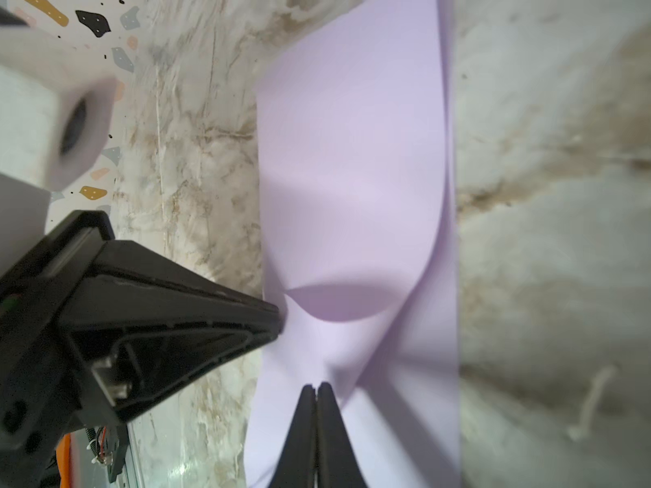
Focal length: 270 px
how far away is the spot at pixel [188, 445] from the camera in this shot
8.1 in, roughly.
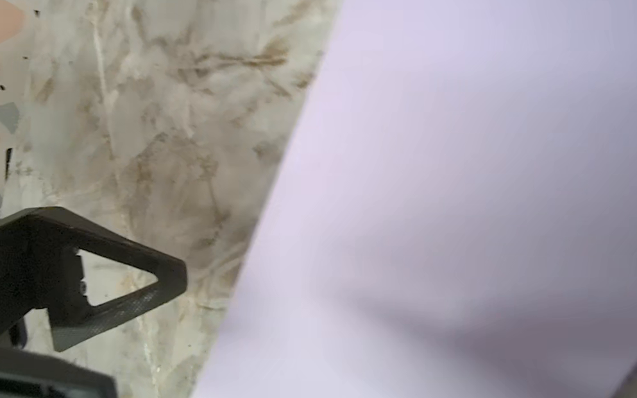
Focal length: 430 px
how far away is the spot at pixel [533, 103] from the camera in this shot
3.8 in, roughly.
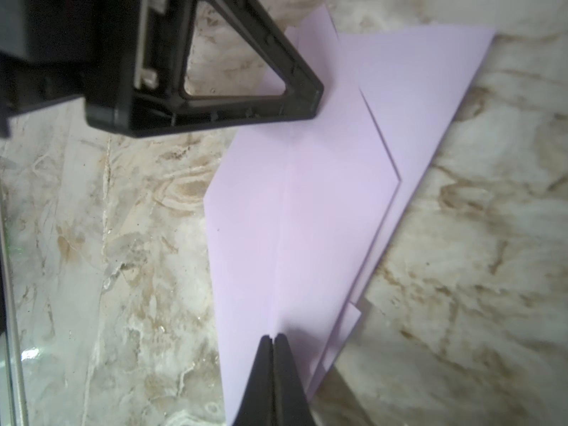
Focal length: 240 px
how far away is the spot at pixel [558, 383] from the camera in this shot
2.8 in, roughly.
